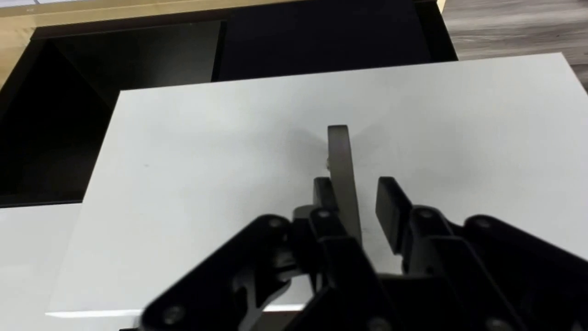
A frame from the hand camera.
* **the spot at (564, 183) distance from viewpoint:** 19.7 centimetres
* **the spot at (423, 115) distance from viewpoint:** 23.4 centimetres
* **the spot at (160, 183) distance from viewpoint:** 22.4 centimetres
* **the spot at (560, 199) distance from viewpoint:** 19.1 centimetres
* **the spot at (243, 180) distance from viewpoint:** 21.9 centimetres
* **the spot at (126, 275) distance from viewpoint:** 19.2 centimetres
